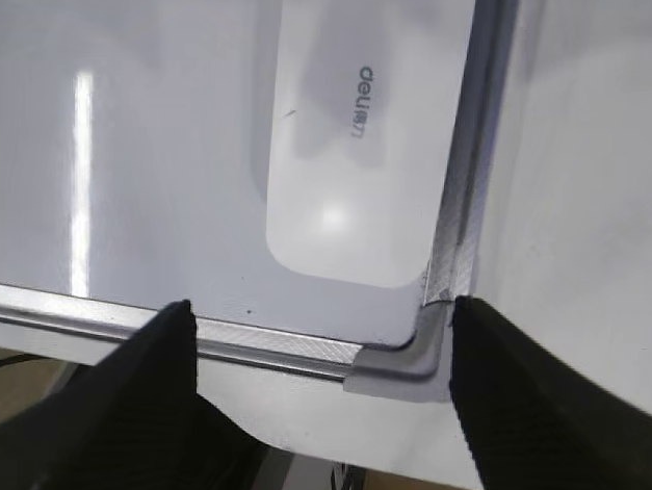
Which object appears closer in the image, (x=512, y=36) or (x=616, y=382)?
(x=512, y=36)

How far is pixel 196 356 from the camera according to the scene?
0.404 ft

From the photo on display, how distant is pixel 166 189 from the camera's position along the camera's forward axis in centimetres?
21.9

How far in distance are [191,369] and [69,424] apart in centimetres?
4.6

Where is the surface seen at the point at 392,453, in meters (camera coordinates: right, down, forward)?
(0.032, 0.098, 0.248)

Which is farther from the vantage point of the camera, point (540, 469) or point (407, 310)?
point (407, 310)

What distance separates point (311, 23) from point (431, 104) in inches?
1.84

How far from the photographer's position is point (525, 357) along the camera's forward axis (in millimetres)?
90

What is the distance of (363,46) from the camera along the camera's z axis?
0.531ft

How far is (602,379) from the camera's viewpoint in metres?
0.221

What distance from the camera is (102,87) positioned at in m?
0.212

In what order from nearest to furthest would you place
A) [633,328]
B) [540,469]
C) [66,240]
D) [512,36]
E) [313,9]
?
[540,469] < [313,9] < [512,36] < [633,328] < [66,240]

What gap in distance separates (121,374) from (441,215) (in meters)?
0.145

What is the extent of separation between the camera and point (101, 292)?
237mm

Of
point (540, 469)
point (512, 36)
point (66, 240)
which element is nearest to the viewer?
point (540, 469)

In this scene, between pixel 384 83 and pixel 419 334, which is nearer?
pixel 384 83

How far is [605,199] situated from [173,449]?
0.180 metres

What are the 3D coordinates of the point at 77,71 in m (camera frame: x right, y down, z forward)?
(-0.104, -0.073, 0.212)

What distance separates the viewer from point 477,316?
10.5 cm

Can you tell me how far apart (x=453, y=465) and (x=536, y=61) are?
0.181 meters

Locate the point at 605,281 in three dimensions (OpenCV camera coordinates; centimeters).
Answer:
(11.4, 1.5, 21.0)

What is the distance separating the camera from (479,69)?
7.39 inches

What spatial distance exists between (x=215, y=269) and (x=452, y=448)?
0.137 meters
